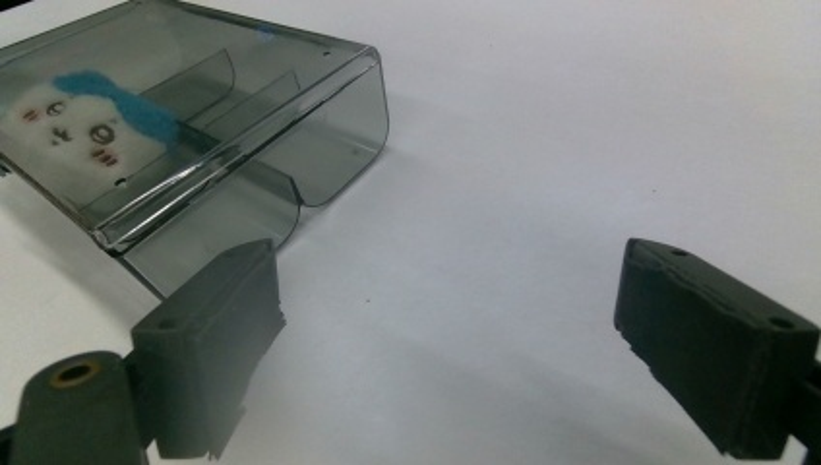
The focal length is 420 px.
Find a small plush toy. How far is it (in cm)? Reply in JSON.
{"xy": [90, 130], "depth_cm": 16.9}
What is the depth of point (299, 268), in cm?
16.5
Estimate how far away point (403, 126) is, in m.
0.219
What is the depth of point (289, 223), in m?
0.170
